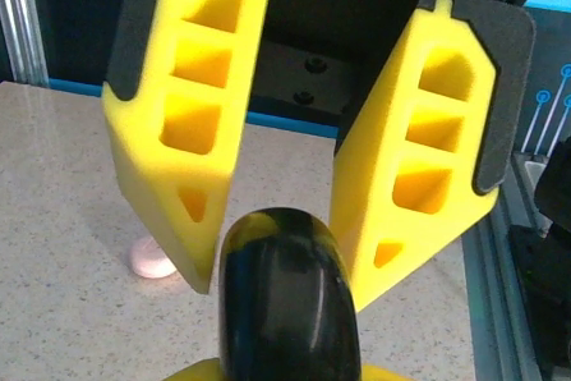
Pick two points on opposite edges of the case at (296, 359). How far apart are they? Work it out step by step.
Real span ≈ 1.9 cm
Edge pixels: (220, 359), (359, 359)
Span in pixels = 359 − 220 = 139 px
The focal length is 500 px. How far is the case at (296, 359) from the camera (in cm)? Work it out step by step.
Depth = focal length × real span / span in pixels = 500 × 1.9 / 139 = 6.8 cm
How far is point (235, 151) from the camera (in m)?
0.090
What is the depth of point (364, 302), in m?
0.092
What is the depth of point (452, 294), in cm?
45.4
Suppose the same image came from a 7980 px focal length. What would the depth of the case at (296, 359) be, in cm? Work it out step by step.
Depth = focal length × real span / span in pixels = 7980 × 1.9 / 139 = 109.1 cm
